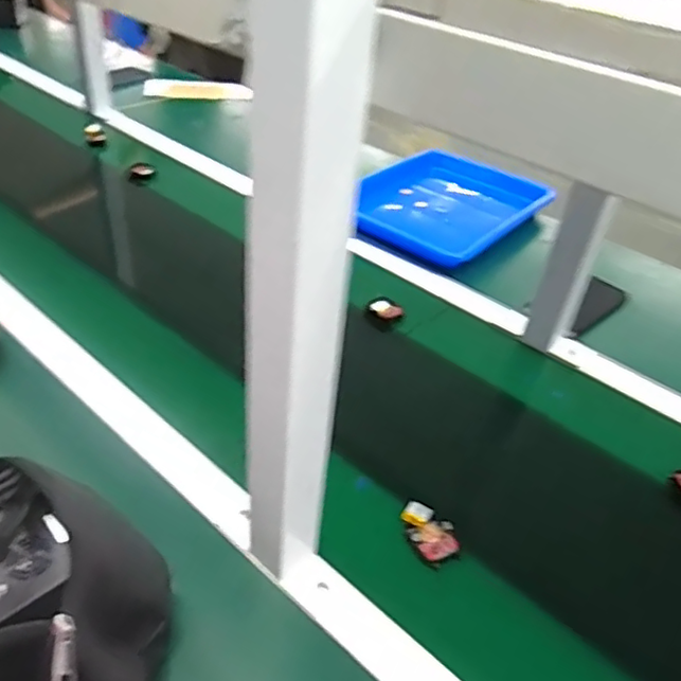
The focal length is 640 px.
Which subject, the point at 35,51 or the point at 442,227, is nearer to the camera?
the point at 442,227

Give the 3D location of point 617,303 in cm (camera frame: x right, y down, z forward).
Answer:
(36.6, -4.8, 86.5)

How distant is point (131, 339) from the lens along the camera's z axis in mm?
1483

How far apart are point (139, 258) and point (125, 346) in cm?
20.7

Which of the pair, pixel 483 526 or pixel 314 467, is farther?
pixel 483 526

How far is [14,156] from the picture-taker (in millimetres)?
2269

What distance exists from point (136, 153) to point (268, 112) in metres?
1.132

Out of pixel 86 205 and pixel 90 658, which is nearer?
pixel 90 658

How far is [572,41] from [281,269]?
165 millimetres

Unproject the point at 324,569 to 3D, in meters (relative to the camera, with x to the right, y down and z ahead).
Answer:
(-0.013, 0.183, 0.504)

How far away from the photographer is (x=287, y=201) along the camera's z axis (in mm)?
308

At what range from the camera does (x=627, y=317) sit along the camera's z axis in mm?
919

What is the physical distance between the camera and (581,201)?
0.679 m

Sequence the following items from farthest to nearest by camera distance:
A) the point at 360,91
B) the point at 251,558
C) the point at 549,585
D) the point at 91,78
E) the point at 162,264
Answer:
the point at 162,264 > the point at 91,78 > the point at 549,585 > the point at 251,558 > the point at 360,91

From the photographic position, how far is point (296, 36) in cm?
26.5

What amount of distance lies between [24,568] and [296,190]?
287mm

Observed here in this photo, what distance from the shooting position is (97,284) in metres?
1.401

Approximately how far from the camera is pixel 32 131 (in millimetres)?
2239

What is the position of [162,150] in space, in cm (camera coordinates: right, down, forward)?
(-36.1, -38.3, 130.0)

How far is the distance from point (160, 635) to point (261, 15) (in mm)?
387

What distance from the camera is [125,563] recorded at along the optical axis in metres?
0.410

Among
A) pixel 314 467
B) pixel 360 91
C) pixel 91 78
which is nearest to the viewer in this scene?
pixel 360 91

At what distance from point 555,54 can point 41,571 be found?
39.0 cm
